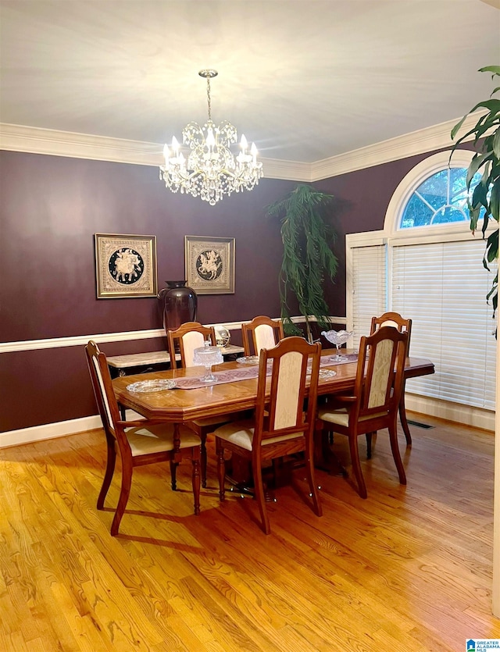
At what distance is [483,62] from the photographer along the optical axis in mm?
3049

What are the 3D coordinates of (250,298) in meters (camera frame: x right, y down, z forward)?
(0.00, -0.32, 5.59)

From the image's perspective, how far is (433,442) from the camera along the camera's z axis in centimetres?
403

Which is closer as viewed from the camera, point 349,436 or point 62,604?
point 62,604

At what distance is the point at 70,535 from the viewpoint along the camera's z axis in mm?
2707

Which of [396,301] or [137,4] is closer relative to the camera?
[137,4]

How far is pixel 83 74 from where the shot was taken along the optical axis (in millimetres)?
3057

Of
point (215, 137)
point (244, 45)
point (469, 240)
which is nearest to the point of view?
point (244, 45)

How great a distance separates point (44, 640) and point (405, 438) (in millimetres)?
3086

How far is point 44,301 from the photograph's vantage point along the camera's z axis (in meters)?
4.32

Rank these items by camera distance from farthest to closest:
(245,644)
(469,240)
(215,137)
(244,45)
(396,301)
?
(396,301) > (469,240) > (215,137) > (244,45) > (245,644)

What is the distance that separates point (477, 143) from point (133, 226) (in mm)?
3171

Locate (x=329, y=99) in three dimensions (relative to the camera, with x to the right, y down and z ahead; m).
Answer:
(0.59, -1.69, 3.60)

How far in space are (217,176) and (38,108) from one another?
1.55 meters

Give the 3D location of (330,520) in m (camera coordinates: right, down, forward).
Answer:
(0.47, 1.12, 2.79)

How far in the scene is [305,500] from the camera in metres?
3.05

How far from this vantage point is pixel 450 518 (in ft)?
9.15

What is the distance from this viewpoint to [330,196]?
518 cm

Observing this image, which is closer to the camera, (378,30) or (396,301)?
(378,30)

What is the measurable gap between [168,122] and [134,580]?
3449mm

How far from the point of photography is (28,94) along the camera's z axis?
340 centimetres

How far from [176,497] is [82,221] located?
2693mm

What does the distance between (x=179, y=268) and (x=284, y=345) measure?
2.67 meters
